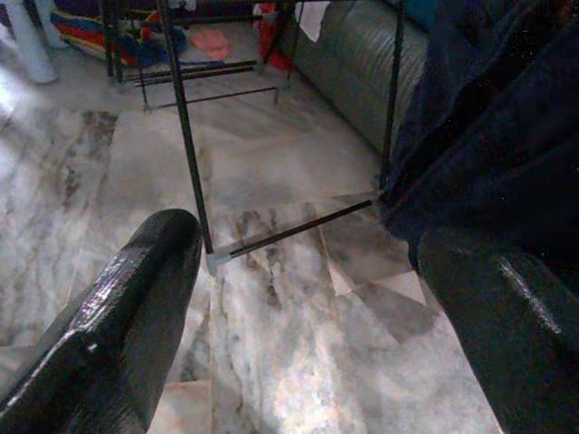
- Please estimate how far the point at (216, 305) lies from the point at (89, 294). Give it in inches.
- 30.8 inches
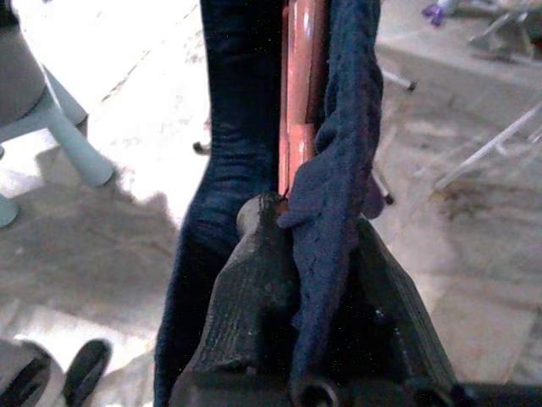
- Please estimate how far the point at (506, 335) lies from the point at (152, 170). Give it in inches.
- 39.3 inches
